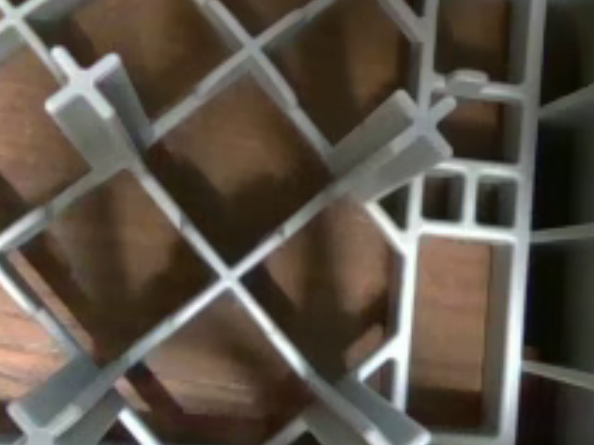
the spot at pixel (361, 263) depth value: 23 centimetres.
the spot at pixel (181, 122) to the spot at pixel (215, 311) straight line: 5 centimetres.
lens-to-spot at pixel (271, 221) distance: 23 centimetres.
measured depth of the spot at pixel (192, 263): 23 centimetres.
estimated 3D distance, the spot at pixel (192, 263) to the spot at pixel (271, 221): 2 centimetres.
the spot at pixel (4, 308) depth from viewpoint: 23 centimetres.
